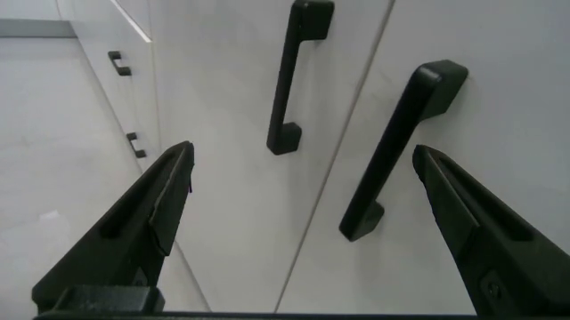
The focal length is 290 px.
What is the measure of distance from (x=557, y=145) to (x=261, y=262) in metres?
0.27

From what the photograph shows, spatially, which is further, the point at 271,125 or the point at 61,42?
the point at 61,42

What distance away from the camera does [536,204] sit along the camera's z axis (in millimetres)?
103

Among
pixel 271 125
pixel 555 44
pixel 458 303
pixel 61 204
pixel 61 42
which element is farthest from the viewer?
pixel 61 42

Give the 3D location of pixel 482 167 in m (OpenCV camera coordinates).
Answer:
(0.079, 0.004, 0.115)

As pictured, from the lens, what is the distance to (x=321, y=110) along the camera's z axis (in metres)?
0.18

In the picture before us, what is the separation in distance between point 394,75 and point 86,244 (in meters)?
0.13

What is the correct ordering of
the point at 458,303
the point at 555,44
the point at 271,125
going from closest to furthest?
1. the point at 555,44
2. the point at 458,303
3. the point at 271,125

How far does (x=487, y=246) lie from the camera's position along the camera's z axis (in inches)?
3.05

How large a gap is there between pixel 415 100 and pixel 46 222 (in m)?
0.98

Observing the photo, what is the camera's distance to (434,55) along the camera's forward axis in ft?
0.39

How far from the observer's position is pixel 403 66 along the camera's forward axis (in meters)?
0.13

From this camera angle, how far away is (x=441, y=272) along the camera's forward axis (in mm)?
140

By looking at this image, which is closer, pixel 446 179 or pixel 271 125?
pixel 446 179

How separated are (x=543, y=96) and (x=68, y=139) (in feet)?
4.14

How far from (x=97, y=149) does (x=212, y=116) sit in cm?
89.0

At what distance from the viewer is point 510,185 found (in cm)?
10.8

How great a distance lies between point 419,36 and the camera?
12.2 cm

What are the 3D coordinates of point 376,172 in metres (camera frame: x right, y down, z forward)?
(0.040, 0.007, 0.125)

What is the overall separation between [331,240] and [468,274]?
120mm

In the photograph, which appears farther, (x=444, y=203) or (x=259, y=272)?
(x=259, y=272)

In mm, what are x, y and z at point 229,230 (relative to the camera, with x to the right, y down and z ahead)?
(-68, 93, 363)

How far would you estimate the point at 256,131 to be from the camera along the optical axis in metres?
0.25
